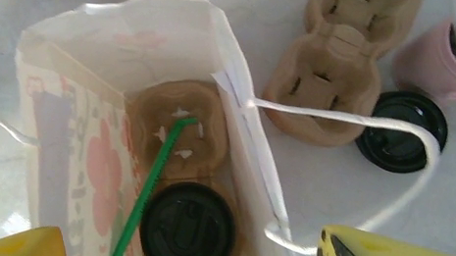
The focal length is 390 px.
Query: How close are the fingertips to the brown carrier at <158, 109>, distance-wise? Roughly is fine.
Result: Roughly 37 centimetres
Query: Where does the green straw at <146, 189> sit laterally compared with the fingertips? Roughly is fine.
Result: 4 centimetres to the left
Query: What forward advance puts the fingertips level with the green straw at <146, 189>? Roughly is fine.
Result: Roughly 24 centimetres
Query: Which is nearer the gripper: the loose black lid at <401, 144>, or the coffee at <189, 229>?
Result: The coffee
Query: Camera view: the open paper bag at <60, 118> left or right of the gripper?
Result: Left
